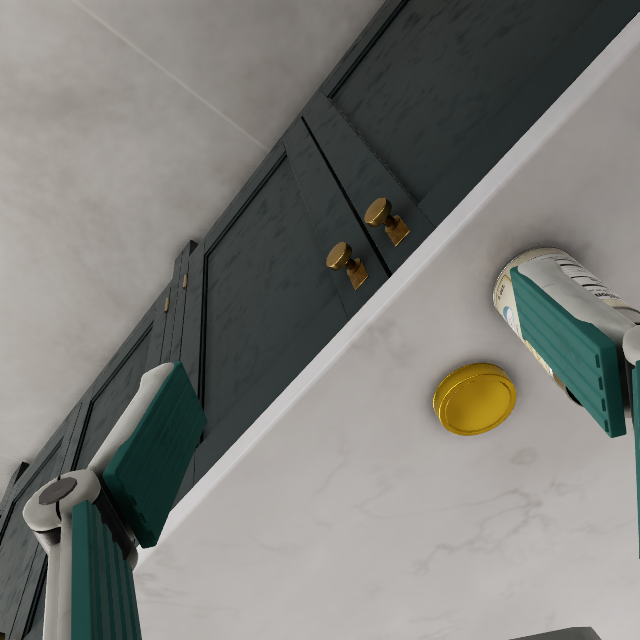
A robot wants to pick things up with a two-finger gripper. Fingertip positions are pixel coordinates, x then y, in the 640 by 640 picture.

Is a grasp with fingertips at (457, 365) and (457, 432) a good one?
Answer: Yes

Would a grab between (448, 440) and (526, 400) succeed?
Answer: No

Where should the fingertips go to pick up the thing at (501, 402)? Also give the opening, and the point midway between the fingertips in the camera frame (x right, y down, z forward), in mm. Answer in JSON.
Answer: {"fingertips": [[433, 418], [513, 375]], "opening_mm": 90, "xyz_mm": [155, 78, 570]}

